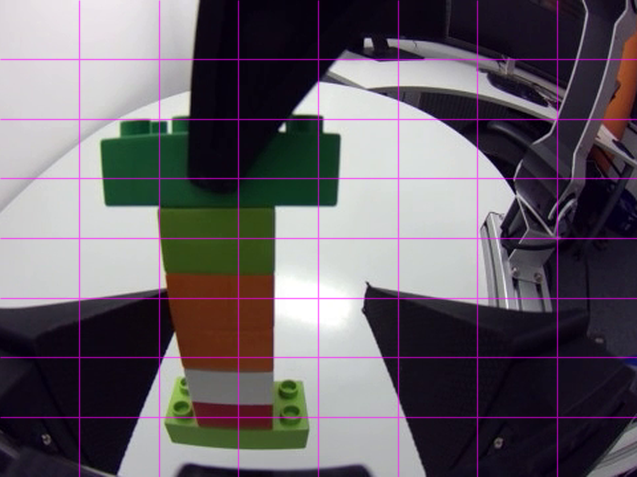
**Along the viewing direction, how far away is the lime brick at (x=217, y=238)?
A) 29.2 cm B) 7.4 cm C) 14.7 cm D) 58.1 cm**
B

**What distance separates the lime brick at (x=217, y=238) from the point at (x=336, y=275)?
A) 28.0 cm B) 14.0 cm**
A

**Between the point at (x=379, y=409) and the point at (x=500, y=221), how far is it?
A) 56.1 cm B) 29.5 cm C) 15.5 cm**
B

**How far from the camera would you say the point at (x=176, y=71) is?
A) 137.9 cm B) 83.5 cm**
B

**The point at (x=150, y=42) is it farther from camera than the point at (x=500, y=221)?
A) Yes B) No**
A

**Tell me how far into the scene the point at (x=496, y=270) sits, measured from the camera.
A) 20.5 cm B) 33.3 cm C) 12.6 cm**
B

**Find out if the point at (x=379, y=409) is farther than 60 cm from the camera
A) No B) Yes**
A

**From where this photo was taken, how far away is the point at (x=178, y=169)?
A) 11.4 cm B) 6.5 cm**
B

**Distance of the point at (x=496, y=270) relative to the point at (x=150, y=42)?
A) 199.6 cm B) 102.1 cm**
B

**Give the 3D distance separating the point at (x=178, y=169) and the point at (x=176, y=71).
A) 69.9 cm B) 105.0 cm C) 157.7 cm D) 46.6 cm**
B

